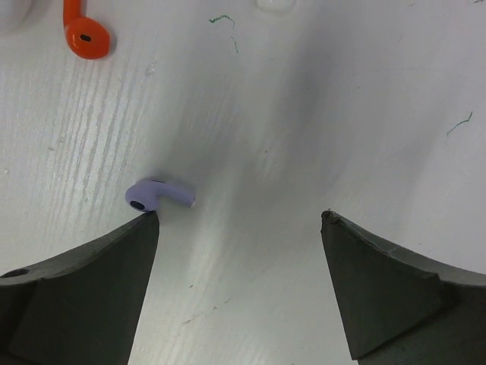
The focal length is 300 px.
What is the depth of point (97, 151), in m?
0.138
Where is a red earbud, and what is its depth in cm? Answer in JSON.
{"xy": [85, 34], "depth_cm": 11.6}
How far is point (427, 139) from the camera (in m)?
0.159
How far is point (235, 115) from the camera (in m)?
0.142
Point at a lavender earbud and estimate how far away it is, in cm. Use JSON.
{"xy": [157, 195], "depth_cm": 14.7}
